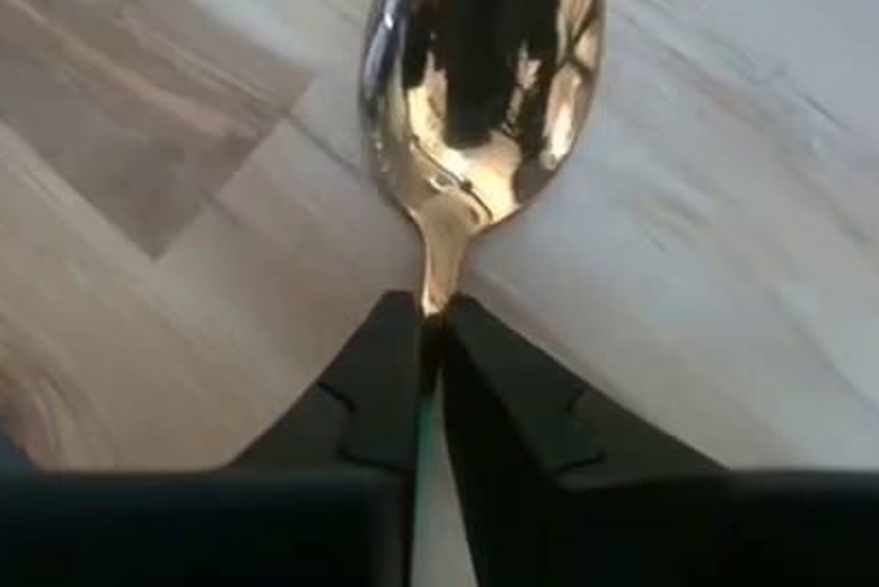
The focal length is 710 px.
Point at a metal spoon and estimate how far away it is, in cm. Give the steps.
Location: (491, 12)
Edge pixels: (361, 85), (570, 145)
Size in pixels = sqrt((570 - 361)^2 + (145 - 85)^2) = 217 px
Actual size: about 3.1 cm
Depth = focal length * actual size / size in pixels = 710 * 3.1 / 217 = 10.1 cm
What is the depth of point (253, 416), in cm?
10.5
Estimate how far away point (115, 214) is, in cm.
10.9
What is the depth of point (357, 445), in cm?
6.2
